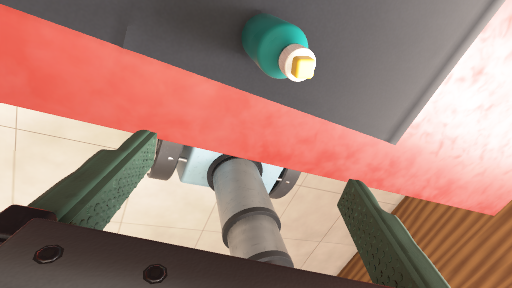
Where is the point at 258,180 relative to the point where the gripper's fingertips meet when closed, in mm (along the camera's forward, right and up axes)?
(652, 10, -96)

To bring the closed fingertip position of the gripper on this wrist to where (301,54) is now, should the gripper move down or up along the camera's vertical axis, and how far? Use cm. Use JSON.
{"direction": "up", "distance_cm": 8.8}

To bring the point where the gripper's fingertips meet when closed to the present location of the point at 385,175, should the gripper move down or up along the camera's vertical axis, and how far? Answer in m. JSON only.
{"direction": "down", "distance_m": 0.046}

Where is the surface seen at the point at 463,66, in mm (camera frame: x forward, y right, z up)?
(418, 329, 123)

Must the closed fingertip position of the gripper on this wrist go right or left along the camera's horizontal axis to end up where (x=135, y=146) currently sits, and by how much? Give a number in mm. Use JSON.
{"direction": "left", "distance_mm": 54}

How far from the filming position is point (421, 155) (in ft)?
1.67

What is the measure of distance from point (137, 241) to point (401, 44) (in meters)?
0.42

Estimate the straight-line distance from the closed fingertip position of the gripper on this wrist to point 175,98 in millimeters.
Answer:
217

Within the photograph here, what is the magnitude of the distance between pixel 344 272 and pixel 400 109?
2178 millimetres

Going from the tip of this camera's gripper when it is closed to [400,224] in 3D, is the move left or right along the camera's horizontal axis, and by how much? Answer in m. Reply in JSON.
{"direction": "right", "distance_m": 0.068}

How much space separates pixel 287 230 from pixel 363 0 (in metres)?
1.64

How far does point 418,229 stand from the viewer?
1.77 m

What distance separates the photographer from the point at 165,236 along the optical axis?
152.2cm

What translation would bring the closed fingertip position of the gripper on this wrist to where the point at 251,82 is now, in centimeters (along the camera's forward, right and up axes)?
(19.0, -0.4, 9.5)

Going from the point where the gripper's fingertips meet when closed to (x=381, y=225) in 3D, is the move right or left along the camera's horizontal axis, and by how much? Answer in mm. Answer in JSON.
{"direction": "right", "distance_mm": 57}

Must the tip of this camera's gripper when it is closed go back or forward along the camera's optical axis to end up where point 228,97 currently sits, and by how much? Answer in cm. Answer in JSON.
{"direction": "forward", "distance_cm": 19.5}

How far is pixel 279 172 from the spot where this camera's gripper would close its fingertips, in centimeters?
83.1

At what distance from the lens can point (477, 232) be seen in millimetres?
1481

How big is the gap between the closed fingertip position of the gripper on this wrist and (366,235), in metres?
0.07

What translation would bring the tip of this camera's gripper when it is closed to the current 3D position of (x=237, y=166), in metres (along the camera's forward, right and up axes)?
(0.678, -0.056, -0.055)
